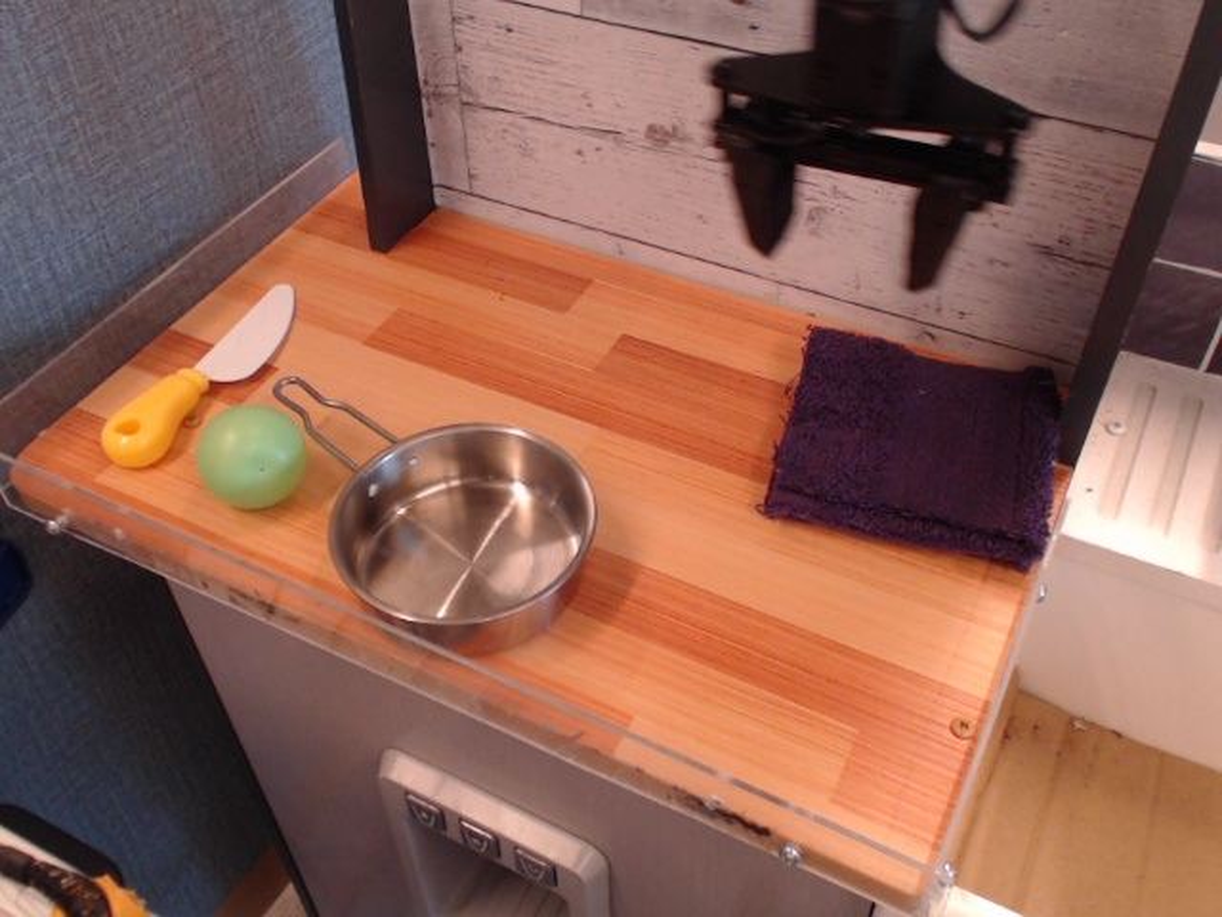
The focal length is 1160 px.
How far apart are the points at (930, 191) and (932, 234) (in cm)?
1.7
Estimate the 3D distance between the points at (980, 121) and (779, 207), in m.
0.082
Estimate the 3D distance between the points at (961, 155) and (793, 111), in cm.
6.3
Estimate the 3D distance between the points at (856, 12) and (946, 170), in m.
0.059
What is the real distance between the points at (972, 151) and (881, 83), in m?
0.038
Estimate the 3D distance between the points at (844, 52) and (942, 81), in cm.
4.0
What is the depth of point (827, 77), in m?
0.356
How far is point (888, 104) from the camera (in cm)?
35.3
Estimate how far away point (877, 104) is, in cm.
35.5
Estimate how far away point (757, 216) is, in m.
0.409
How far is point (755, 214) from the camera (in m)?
0.409
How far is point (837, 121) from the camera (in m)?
0.364
